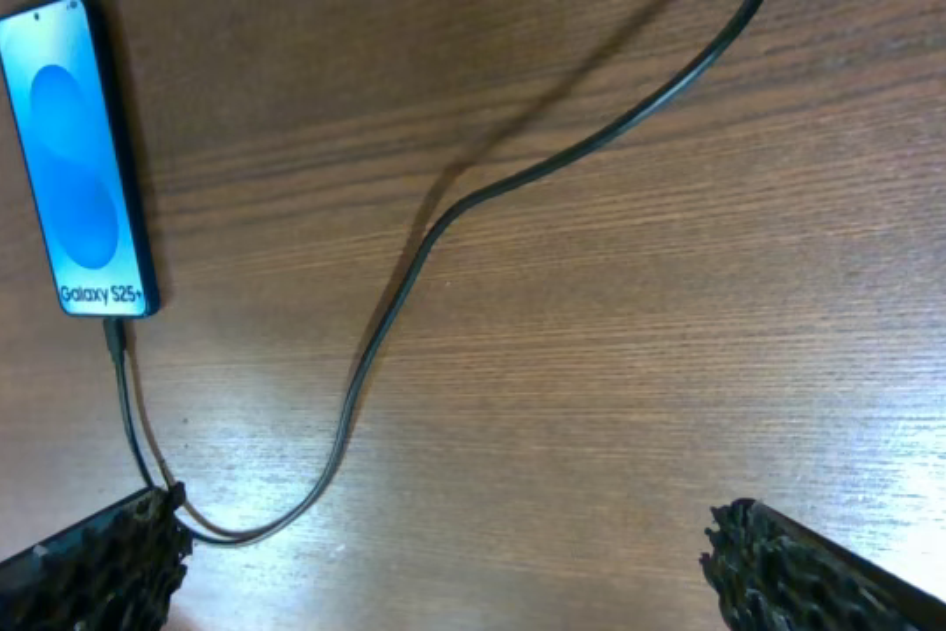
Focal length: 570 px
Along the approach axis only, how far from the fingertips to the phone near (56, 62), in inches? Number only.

9.4

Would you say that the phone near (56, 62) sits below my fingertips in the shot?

no

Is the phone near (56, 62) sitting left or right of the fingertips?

left

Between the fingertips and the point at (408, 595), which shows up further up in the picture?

the fingertips

